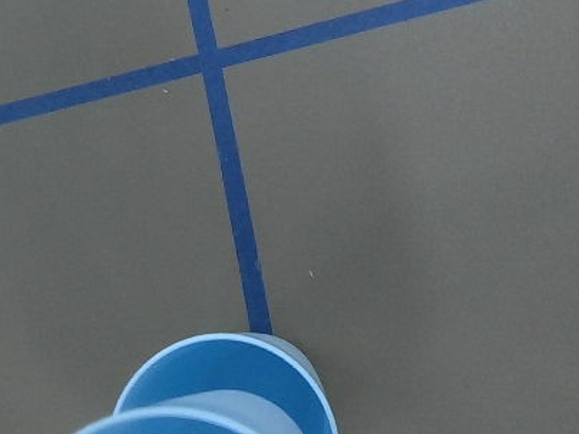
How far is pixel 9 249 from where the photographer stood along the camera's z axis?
1.065 ft

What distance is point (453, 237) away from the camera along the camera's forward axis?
297 mm

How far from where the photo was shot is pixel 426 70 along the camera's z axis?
1.003ft

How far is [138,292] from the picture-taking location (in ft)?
1.028

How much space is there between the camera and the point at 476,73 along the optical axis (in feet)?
0.993

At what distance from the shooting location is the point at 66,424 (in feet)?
1.023

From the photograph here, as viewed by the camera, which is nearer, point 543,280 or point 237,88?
point 543,280

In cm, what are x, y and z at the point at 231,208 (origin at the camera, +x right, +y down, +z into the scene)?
(-2.7, -0.4, 31.1)

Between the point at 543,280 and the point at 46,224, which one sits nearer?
the point at 543,280

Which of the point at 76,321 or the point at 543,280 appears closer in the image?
the point at 543,280

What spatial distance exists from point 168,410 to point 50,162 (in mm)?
177

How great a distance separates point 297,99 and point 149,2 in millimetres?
92

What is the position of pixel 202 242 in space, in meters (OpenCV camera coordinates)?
(-0.041, 0.012, 0.312)

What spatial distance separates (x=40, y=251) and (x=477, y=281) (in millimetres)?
207

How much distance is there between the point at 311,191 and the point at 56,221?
12.6 cm

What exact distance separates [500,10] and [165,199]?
18.0 centimetres

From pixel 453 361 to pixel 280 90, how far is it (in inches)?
5.77

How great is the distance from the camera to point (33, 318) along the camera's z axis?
0.319m

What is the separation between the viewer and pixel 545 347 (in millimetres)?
288

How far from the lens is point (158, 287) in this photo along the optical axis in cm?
31.2

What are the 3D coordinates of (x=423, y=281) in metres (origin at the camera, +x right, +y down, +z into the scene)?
(0.060, 0.029, 0.297)
